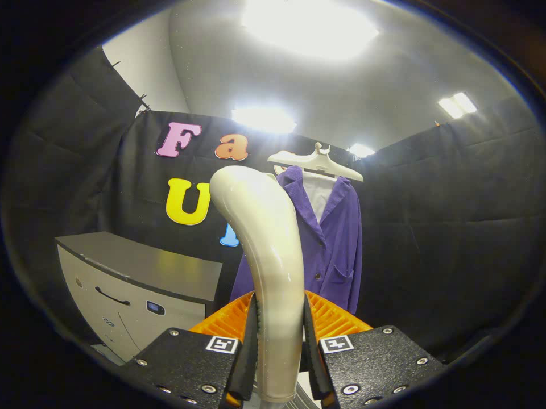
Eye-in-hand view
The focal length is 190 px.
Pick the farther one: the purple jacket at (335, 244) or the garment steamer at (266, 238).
The purple jacket.
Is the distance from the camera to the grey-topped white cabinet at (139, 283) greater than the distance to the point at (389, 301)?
No.
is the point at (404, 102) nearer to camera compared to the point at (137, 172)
No.
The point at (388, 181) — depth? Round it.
97 cm.
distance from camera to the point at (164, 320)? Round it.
Roughly 29 cm from the viewpoint.
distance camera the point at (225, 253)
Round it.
It's roughly 101 cm from the lens.
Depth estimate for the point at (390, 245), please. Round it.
Roughly 82 cm from the viewpoint.
